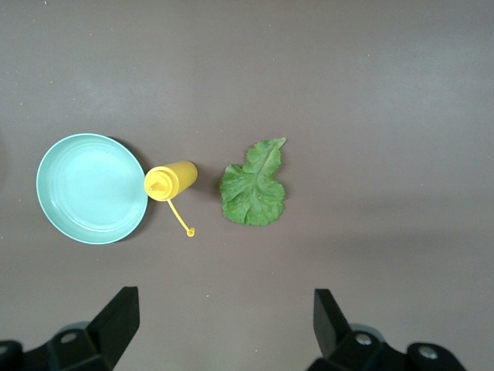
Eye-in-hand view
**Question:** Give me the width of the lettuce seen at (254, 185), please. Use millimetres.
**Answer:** roughly 101 millimeters

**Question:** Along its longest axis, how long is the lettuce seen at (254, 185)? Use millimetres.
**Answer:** roughly 142 millimeters

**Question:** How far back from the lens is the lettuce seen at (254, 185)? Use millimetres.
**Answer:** roughly 530 millimeters

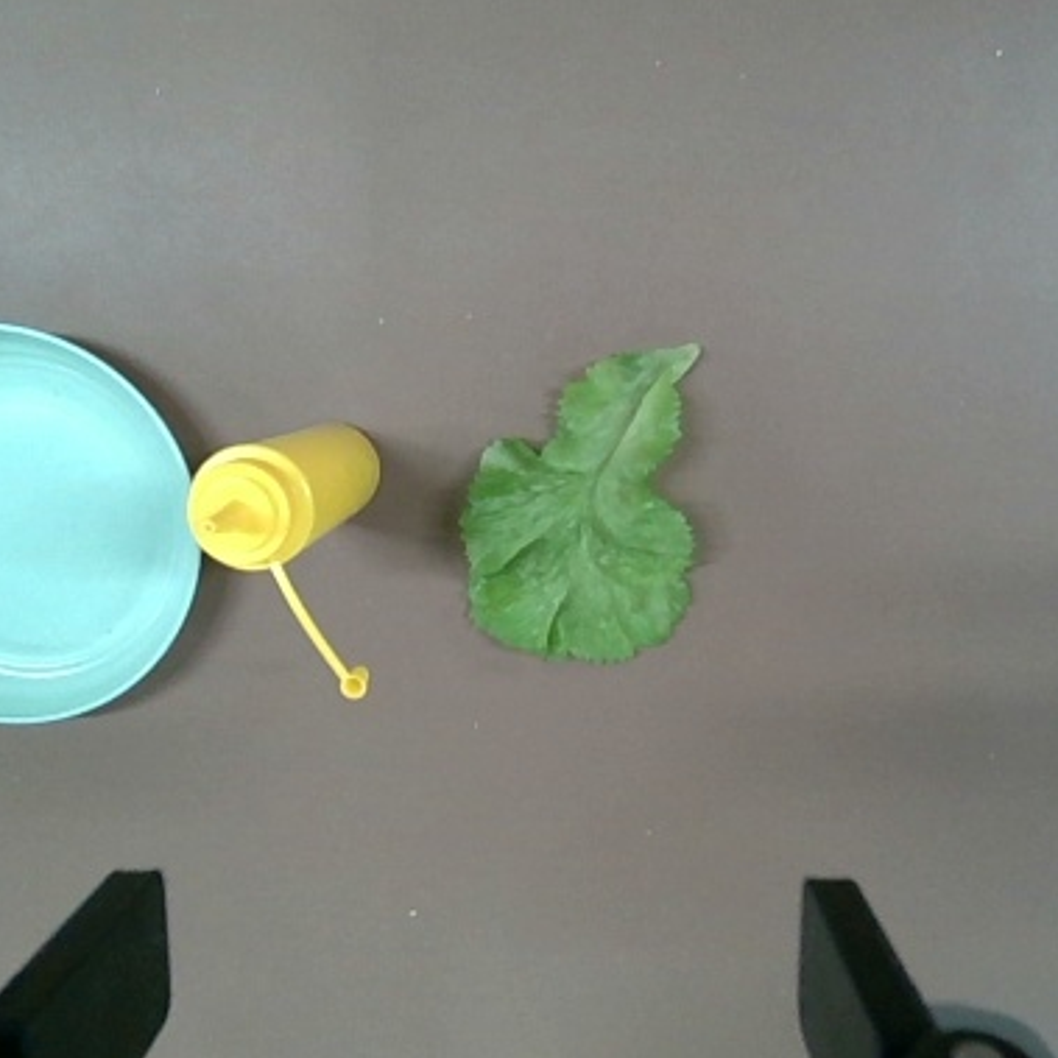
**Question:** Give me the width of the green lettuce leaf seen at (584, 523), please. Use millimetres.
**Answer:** roughly 101 millimeters

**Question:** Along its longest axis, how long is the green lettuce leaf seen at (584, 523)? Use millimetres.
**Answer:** roughly 143 millimeters

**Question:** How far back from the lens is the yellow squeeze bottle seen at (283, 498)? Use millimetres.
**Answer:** roughly 392 millimeters

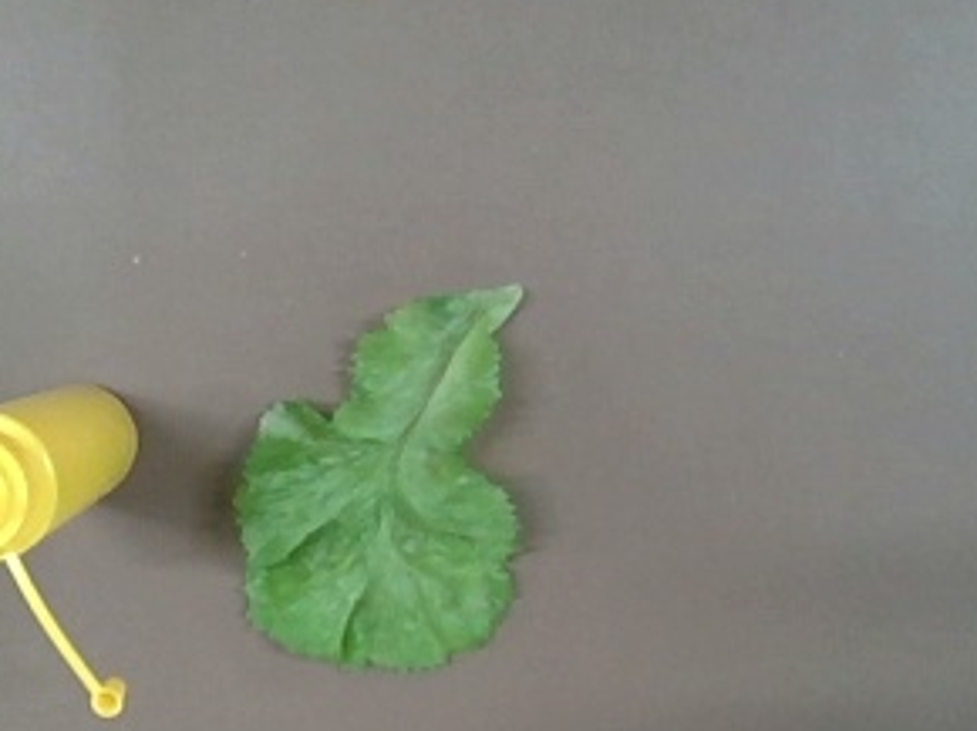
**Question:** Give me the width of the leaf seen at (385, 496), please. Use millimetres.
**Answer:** roughly 104 millimeters

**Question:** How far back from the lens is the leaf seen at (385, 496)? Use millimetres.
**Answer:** roughly 530 millimeters

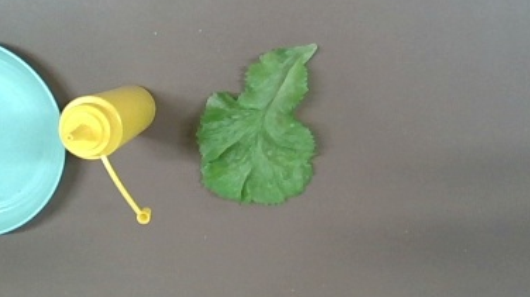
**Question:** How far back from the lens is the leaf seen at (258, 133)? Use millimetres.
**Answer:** roughly 532 millimeters

